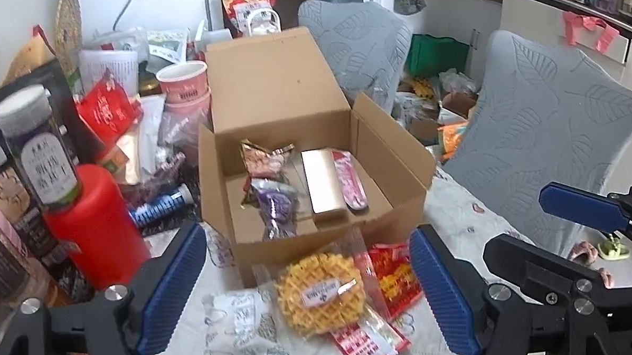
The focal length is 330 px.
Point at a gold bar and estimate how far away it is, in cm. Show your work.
Pixel: (324, 189)
Opposite edges: (308, 189), (341, 183)
Size in the image = sqrt((341 - 308)^2 + (189 - 183)^2) = 34 px
Physical size ≈ 4.6 cm
Distance from the camera = focal length * physical size / size in the image = 330 * 4.6 / 34 = 44.6 cm
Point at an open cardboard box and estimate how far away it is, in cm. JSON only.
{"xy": [390, 146], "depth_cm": 43.6}
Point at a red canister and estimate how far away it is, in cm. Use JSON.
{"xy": [95, 226], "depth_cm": 27.6}
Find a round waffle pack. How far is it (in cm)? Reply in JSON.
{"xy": [322, 294], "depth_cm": 29.2}
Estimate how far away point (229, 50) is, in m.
0.622
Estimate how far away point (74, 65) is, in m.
0.543
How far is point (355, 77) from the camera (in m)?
0.625
